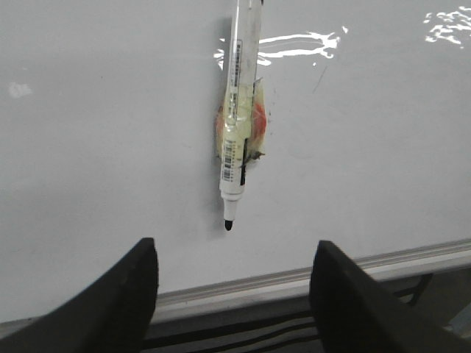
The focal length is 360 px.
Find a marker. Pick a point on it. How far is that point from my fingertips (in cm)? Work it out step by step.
Where the fingertips would meet: pixel (234, 264), depth ≈ 11.6 cm
Marker: pixel (238, 107), depth ≈ 19.4 cm
Forward = object depth - fingertip depth = 19.4 - 11.6 = 7.8 cm
Right of the fingertips ≈ 0.2 cm
Down from the fingertips ≈ -6.2 cm
Total distance = sqrt(forward^2 + right^2 + down^2) = sqrt(7.8^2 + 0.2^2 + (-6.2)^2) = 10.0 cm
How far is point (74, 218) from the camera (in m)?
0.224
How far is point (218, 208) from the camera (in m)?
0.234
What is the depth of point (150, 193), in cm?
22.6
